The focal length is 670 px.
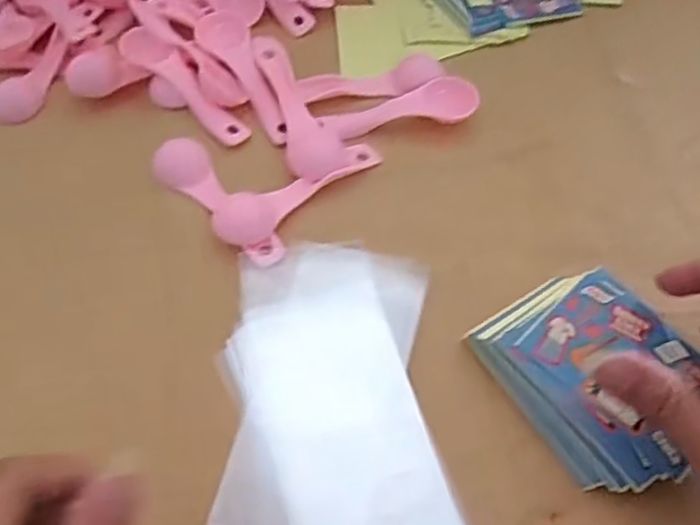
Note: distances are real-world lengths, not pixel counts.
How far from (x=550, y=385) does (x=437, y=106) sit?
196 millimetres

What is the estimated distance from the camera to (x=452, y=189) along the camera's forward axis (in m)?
0.407

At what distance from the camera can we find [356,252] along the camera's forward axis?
374 mm

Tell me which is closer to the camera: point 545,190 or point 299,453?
point 299,453

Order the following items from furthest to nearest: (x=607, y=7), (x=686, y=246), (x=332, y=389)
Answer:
(x=607, y=7) → (x=686, y=246) → (x=332, y=389)

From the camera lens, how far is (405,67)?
1.475ft

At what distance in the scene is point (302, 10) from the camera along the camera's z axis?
482 mm

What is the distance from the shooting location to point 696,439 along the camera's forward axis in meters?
0.269

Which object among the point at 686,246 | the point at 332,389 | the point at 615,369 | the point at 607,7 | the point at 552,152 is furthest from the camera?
the point at 607,7

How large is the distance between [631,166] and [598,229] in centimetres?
5.2

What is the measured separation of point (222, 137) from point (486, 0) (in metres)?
0.219

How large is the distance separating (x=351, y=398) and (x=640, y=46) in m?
0.326

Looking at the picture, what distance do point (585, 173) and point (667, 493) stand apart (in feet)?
0.629

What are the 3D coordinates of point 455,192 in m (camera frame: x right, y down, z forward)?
(0.063, -0.042, 0.405)

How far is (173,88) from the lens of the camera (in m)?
0.433

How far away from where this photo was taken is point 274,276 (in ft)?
1.198

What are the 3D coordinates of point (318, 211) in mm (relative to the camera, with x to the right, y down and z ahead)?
(-19, -30, 393)

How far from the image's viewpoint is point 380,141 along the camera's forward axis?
0.424 meters

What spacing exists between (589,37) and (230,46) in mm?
251

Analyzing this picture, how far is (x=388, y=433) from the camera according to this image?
1.061ft

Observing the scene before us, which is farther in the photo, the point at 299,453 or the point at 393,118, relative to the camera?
the point at 393,118

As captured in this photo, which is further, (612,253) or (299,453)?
(612,253)

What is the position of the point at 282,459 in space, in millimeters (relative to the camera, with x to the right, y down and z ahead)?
(-32, 93, 314)
